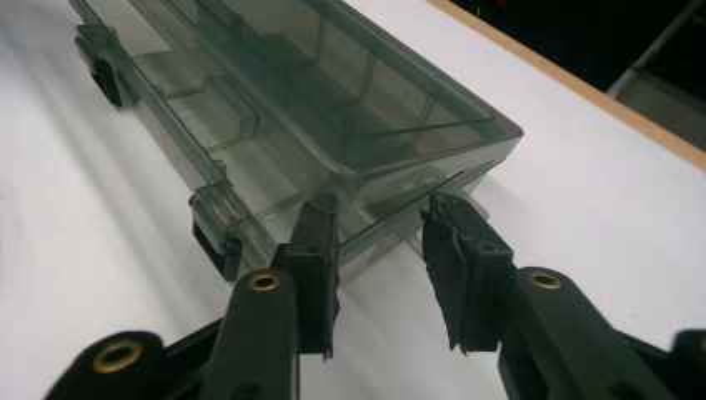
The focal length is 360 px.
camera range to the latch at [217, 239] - 12.1 cm
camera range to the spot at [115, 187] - 15.6 cm
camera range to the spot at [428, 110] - 19.8 cm
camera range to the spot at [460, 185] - 15.1 cm
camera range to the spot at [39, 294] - 12.2 cm
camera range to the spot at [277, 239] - 15.6 cm
